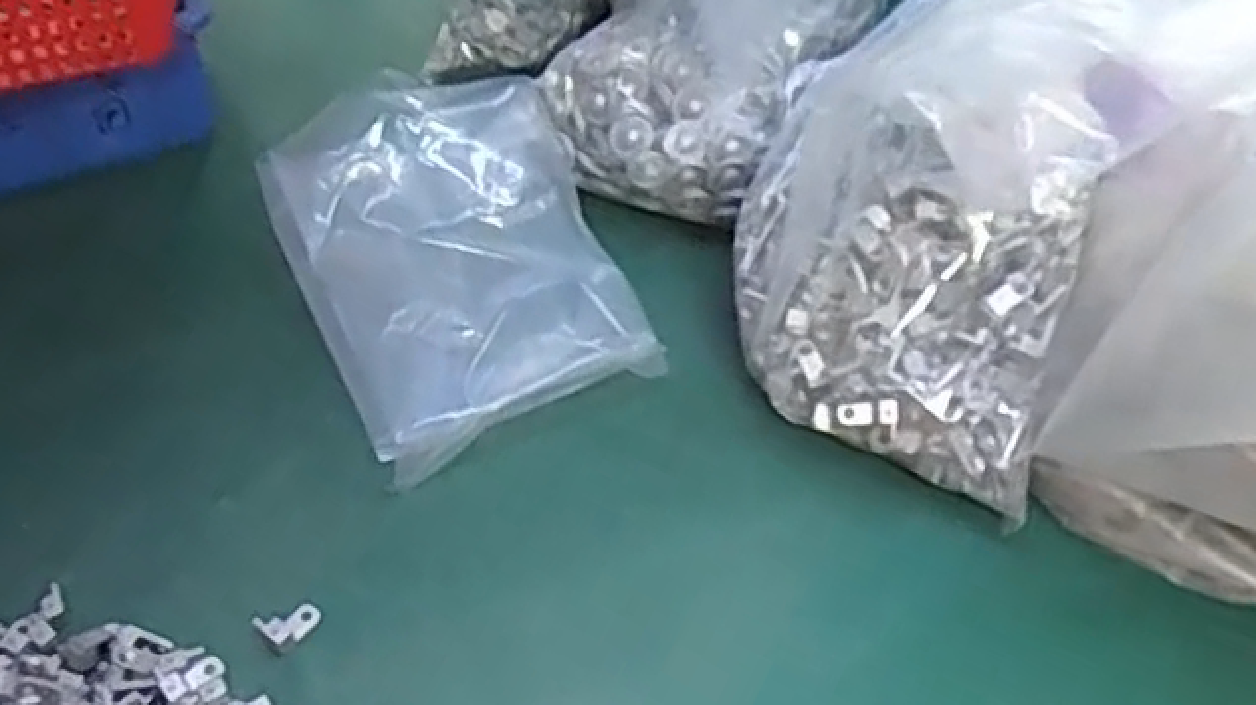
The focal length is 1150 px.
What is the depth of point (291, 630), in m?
0.46
